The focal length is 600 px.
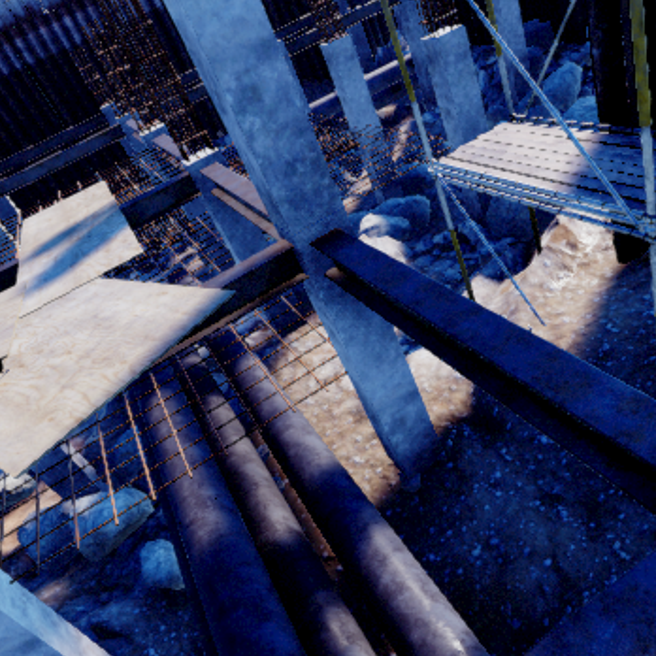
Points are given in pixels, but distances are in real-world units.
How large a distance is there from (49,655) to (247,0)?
22.3ft

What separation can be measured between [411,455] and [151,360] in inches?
148

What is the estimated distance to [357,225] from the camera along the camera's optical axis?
16.1m

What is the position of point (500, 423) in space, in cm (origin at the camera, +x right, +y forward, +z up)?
(234, 775, -130)

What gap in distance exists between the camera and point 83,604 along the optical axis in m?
9.60

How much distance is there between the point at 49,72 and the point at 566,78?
20537mm

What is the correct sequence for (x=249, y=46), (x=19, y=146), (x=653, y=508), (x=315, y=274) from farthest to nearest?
(x=19, y=146)
(x=315, y=274)
(x=249, y=46)
(x=653, y=508)

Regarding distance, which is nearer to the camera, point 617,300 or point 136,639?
point 617,300

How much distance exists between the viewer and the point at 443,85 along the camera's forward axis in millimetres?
11800

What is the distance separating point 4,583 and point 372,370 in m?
4.59

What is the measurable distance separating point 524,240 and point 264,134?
7.54 m

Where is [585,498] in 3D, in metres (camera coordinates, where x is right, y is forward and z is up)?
(2.95, 6.43, -1.96)

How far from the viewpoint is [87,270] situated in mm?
8135

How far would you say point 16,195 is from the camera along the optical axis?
27542 millimetres

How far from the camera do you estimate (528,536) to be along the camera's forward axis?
21.1 ft

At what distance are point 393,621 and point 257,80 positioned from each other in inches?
196

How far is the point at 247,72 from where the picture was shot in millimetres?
5453

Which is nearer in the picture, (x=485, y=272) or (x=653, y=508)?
(x=653, y=508)

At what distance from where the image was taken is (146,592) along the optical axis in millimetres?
9428

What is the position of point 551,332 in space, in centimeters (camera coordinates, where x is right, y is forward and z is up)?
(308, 797, -9)

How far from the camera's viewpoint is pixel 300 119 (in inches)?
226

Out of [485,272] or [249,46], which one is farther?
[485,272]

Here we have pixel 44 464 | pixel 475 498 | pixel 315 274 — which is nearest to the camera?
pixel 315 274
